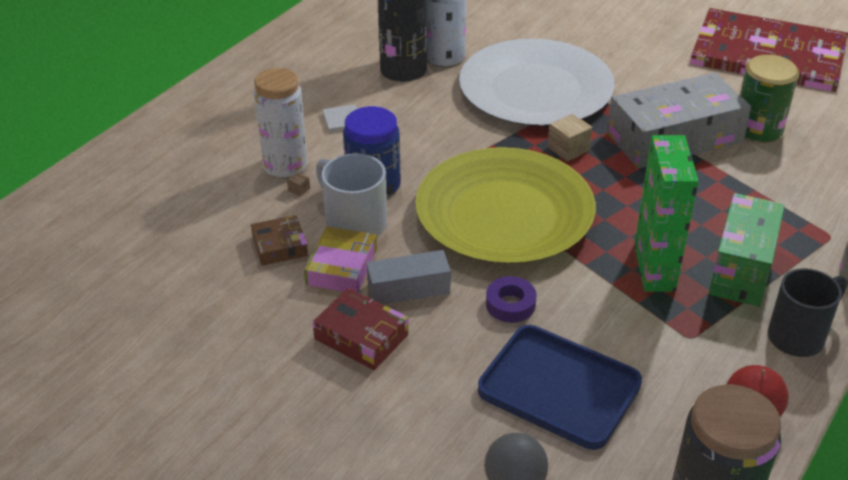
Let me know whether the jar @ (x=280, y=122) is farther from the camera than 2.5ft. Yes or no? Yes
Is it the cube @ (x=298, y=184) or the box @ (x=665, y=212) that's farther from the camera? cube
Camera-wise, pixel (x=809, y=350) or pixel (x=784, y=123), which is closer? pixel (x=809, y=350)
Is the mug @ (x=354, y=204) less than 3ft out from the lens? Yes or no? No
